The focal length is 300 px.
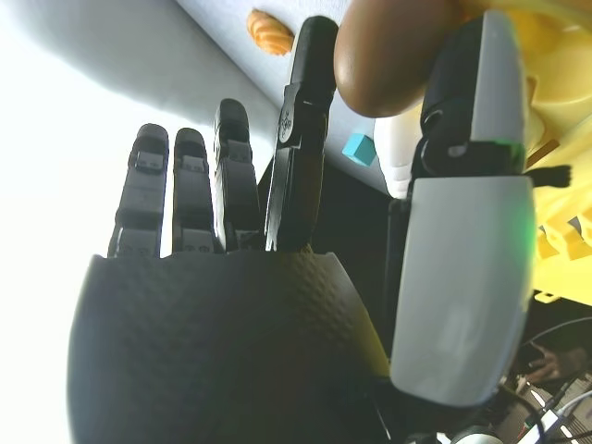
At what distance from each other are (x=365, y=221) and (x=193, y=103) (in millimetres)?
444

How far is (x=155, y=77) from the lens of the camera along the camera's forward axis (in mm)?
294

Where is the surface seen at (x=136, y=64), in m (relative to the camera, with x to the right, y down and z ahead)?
(-0.156, -0.160, 0.273)

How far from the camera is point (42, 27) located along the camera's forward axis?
8.41 inches

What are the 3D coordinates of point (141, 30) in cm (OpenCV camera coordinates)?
(-14.6, -18.4, 26.1)

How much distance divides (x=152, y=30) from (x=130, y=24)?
0.020 m

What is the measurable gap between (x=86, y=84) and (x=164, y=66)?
0.247 ft

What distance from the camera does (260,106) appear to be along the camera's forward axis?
1.372ft

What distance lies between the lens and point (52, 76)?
237mm

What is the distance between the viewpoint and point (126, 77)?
274mm

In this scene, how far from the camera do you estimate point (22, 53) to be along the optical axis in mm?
217

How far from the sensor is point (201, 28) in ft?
0.989

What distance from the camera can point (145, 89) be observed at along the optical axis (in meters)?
0.294

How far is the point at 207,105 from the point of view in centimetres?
35.6

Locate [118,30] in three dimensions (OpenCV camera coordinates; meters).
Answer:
(-0.158, -0.176, 0.247)

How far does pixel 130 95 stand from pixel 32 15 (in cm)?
9.1

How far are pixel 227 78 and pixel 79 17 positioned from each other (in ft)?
0.523
